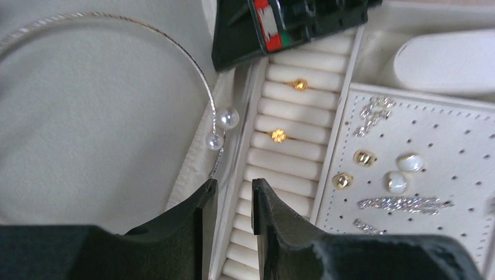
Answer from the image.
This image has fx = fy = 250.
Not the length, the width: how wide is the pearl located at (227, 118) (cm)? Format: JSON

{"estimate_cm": 1.6}

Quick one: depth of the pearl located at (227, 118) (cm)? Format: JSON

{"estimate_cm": 18.5}

